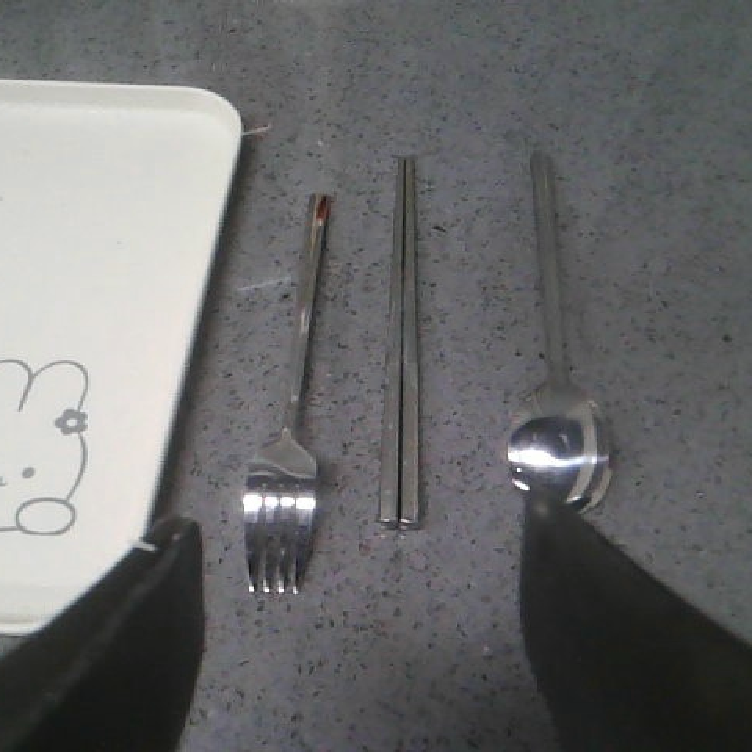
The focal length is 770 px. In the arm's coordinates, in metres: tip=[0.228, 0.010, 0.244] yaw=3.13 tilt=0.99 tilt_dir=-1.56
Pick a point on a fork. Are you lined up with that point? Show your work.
Fork: at (281, 484)
Spot straight below the gripper: (392, 745)
Gap right in the picture ≈ -0.035 m
Gap up in the picture ≈ 0.081 m
Picture right, in the arm's axes = (cos(yaw), sin(yaw)) = (cos(3.13), sin(3.13)) = (-1.000, 0.012)
Picture up, in the arm's axes = (-sin(yaw), cos(yaw)) = (-0.012, -1.000)
Move = gap right × picture right + gap up × picture up = -0.035 × (-1.000, 0.012) + 0.081 × (-0.012, -1.000) = (0.034, -0.081) m
New position = tip + move = (0.228, 0.010) + (0.034, -0.081) = (0.262, -0.071) m
Distance to move = √(0.034² + (-0.081)²) = 0.088 m
Lined up (within 0.02 m)? 0.088 ≥ 0.02, so no
